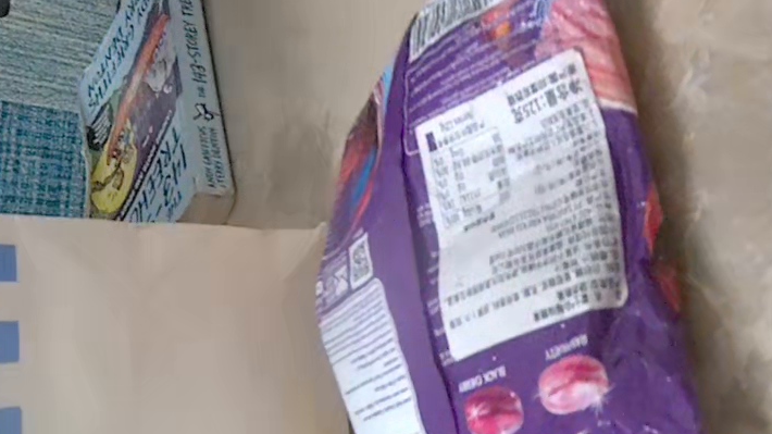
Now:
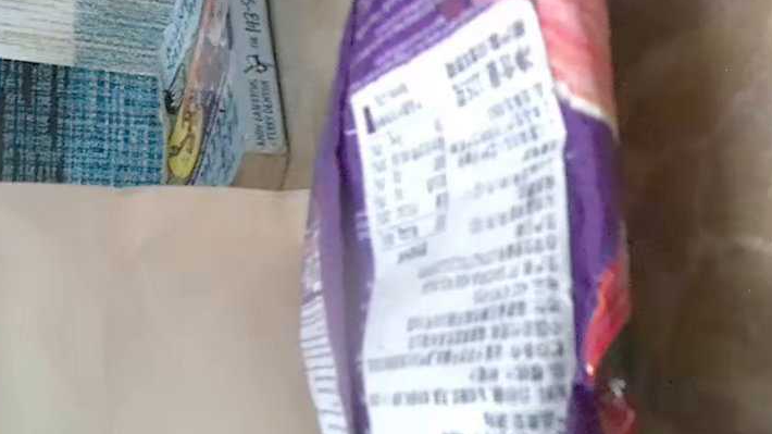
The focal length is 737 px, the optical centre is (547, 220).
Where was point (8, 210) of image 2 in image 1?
[45, 240]
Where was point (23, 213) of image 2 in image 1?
[58, 243]
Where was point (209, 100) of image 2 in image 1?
[146, 141]
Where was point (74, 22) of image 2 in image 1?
out of view
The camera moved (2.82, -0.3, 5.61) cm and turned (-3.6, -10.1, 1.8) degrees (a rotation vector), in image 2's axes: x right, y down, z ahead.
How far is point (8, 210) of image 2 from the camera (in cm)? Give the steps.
Match in image 1: (45, 240)
Lens distortion: small
With the camera's turn undone = (45, 240) rotated by (3.6, 10.1, -1.8) degrees = (217, 206)
Parallax in x = 217 - 8 = 209 px
Pixels from centre = 217 - 547 = -330 px
Depth = (focal length · move right - pixels from centre · move ahead) / parallax = (737 · 2.82 - (-330) · 5.61) / 209 = (2078.34 - (-1851.3)) / 209 = 3929.64 / 209 = 18.8 cm
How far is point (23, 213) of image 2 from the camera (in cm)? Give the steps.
Match in image 1: (58, 243)
Lens distortion: small
With the camera's turn undone = (58, 243) rotated by (3.6, 10.1, -1.8) degrees = (227, 209)
Parallax in x = 227 - 23 = 204 px
Pixels from centre = 227 - 547 = -320 px
Depth = (focal length · move right - pixels from centre · move ahead) / parallax = (737 · 2.82 - (-320) · 5.61) / 204 = (2078.34 - (-1795.2)) / 204 = 3873.54 / 204 = 19.0 cm
